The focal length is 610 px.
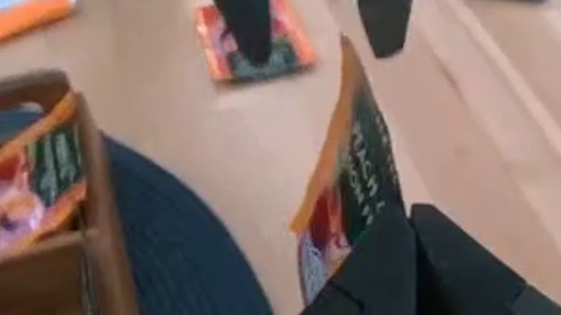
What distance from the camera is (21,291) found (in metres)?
0.270

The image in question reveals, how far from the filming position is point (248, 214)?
31.6 cm

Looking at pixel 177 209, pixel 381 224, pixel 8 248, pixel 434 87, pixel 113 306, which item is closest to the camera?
pixel 381 224

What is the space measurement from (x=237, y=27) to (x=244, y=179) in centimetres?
18.6

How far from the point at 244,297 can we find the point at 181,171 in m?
0.084

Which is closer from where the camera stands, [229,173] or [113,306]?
[113,306]

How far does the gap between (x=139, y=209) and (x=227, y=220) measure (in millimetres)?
45

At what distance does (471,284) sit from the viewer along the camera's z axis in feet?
0.243

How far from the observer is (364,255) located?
8.4 centimetres

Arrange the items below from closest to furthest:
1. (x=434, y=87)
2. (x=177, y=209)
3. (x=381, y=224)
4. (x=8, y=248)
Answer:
(x=381, y=224) → (x=8, y=248) → (x=177, y=209) → (x=434, y=87)

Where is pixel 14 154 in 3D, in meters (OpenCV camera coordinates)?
(-0.119, -0.001, 0.289)

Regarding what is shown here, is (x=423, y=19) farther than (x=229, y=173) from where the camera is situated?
Yes

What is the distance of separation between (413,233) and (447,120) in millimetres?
270

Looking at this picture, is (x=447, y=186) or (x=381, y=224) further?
(x=447, y=186)

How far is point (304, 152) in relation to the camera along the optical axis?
0.339 m

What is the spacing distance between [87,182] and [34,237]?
0.029 meters

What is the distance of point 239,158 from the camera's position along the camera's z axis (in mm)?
339

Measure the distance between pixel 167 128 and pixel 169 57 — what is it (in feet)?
0.197

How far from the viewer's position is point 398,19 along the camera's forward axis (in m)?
0.157

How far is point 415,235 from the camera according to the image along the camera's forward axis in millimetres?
91

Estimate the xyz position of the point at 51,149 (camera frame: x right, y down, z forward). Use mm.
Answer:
(-101, -4, 283)

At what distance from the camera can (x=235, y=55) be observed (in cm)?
38.6

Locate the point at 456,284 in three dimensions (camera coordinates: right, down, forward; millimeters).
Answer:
(22, 16, 74)
